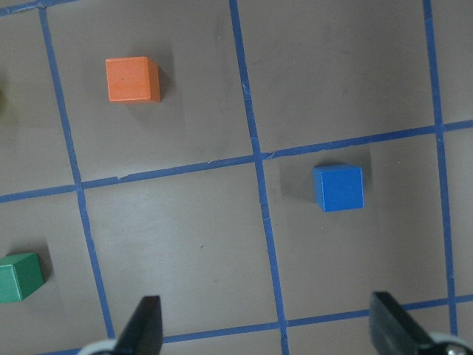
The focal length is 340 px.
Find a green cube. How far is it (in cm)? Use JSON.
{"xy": [20, 270], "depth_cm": 44.3}
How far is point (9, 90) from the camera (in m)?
0.451
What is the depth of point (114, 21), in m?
0.435
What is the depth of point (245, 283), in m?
0.478
